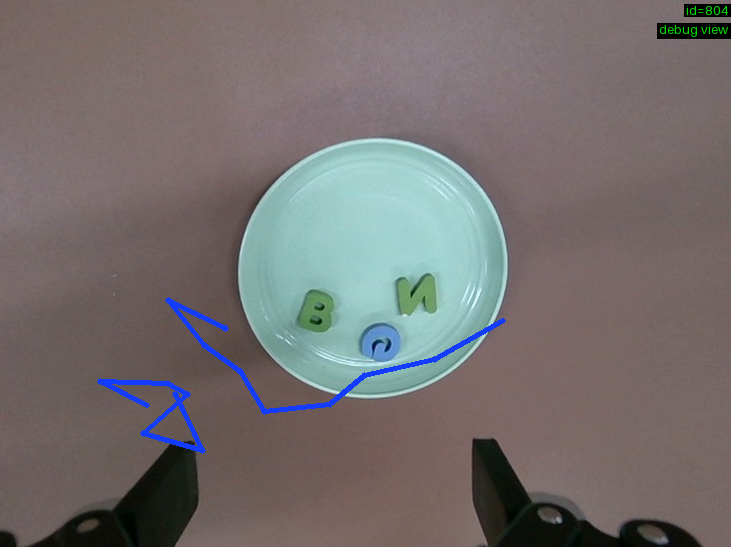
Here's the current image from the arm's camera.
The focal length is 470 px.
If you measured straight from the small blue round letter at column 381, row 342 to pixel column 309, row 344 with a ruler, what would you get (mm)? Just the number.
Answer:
57
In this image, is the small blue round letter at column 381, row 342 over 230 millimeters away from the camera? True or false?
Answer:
True.
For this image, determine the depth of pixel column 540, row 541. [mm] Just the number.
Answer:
95
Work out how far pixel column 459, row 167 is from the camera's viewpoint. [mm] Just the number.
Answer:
323
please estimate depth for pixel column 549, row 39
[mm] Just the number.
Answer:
332
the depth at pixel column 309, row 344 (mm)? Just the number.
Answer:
370
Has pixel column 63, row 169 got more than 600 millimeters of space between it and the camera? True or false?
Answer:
False.
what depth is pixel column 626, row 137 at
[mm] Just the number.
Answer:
357
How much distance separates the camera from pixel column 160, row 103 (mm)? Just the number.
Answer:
321
